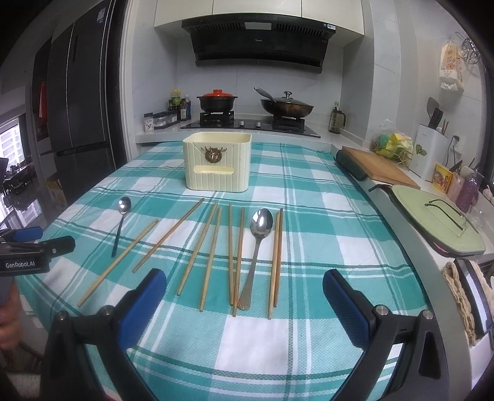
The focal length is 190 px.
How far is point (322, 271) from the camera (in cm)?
26.3
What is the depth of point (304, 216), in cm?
38.0
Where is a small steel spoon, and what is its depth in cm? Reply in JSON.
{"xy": [261, 223], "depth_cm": 32.9}
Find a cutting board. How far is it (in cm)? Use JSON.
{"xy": [379, 169], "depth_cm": 46.9}
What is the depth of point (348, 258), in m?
0.28
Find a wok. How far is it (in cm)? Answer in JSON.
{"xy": [285, 106], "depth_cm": 85.7}
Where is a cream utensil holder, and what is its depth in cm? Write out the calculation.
Position in the image: (216, 159)
Edges: (184, 159), (250, 163)
Span in pixels = sqrt((250 - 184)^2 + (163 - 159)^2) = 66 px
Real span: about 15.4 cm
Depth = focal length * real span / span in pixels = 190 * 15.4 / 66 = 44.3 cm
